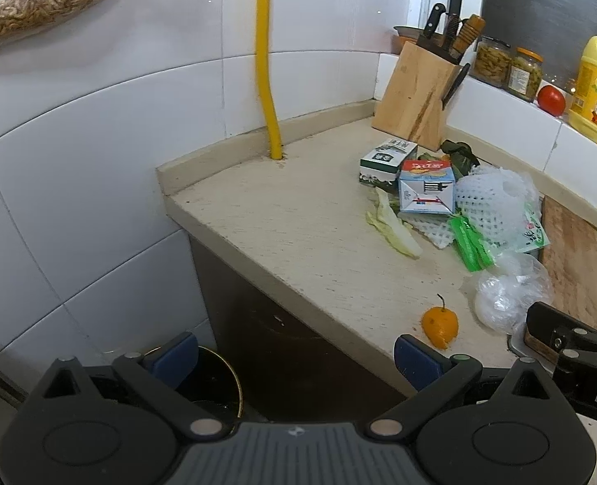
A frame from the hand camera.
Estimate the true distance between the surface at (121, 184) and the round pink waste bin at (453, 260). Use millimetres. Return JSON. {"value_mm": null}
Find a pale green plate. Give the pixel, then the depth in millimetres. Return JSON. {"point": null, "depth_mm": null}
From this vantage point, how far off is the surface at (324, 71)? Use millimetres. Return JSON. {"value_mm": 520}
Find the dark bin. Give the pixel, then the depth in millimetres. Return JSON. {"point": [214, 384], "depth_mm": 559}
